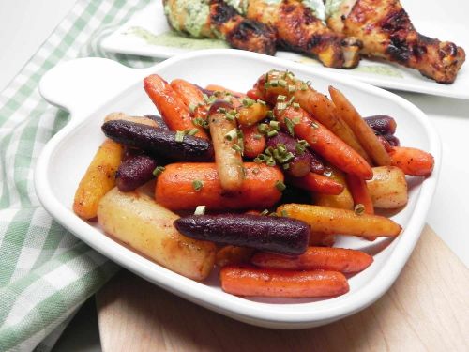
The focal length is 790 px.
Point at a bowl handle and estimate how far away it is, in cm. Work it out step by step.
Location: (85, 84)
Endpoints: (40, 94), (153, 68)
Apparent size = √((153 − 40)² + (94 − 68)²) = 116 px
True size ≈ 6.5 cm
Distance from the camera = focal length × true size ÷ apparent size = 790 × 6.5 ÷ 116 = 44.3 cm
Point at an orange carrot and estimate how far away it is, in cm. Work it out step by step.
Location: (281, 283)
Endpoints: (219, 279), (348, 285)
Apparent size = √((348 − 219)² + (285 − 279)²) = 129 px
True size ≈ 5.6 cm
Distance from the camera = focal length × true size ÷ apparent size = 790 × 5.6 ÷ 129 = 34.3 cm
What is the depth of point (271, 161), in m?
0.366
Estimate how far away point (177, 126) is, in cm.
39.2
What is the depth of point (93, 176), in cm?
38.2
